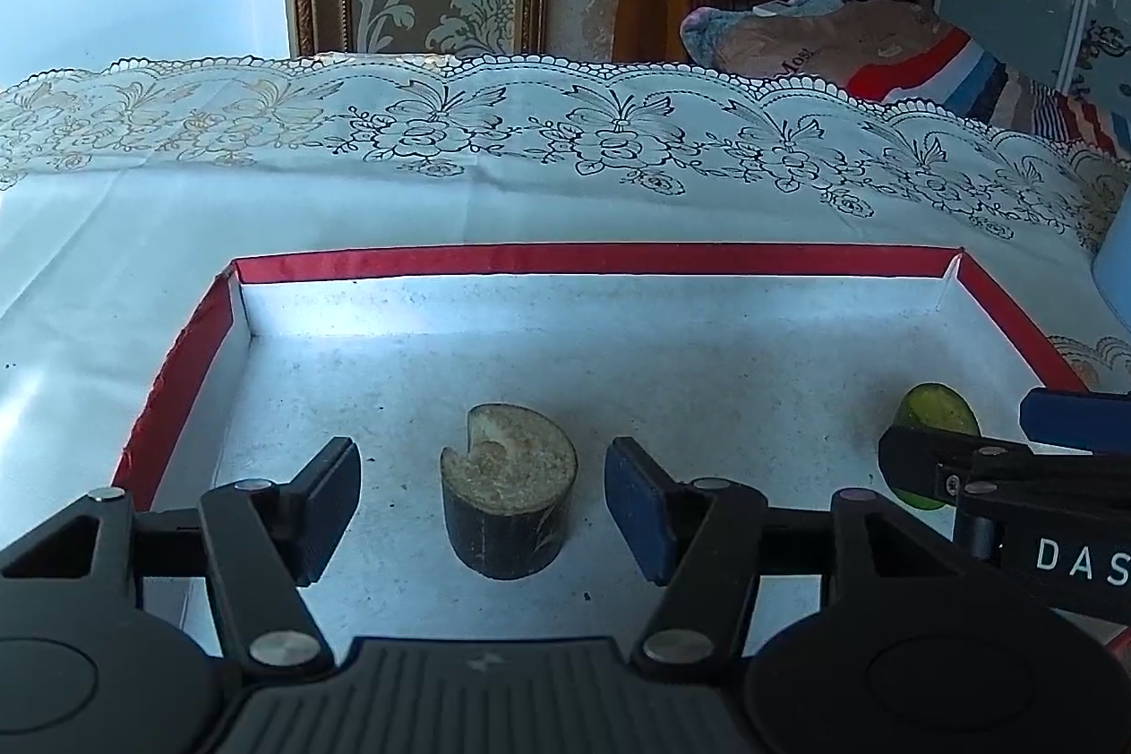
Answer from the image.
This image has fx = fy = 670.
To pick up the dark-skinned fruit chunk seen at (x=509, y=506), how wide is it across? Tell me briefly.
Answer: Just about 1.2 in.
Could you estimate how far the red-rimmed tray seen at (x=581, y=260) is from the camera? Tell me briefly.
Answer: Somewhere near 9.5 in.
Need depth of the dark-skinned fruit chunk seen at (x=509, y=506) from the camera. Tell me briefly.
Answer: Depth: 5.9 in.
